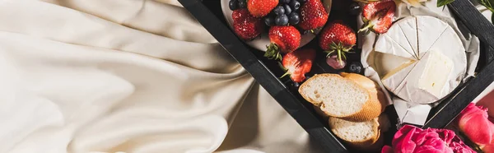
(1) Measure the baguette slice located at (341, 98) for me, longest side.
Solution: 9.6 cm
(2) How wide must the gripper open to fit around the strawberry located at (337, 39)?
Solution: 4.2 cm
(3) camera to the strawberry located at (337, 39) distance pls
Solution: 91.3 cm
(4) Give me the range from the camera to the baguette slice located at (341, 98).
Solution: 91.9 cm
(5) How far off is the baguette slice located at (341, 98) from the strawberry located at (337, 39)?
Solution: 6.8 cm
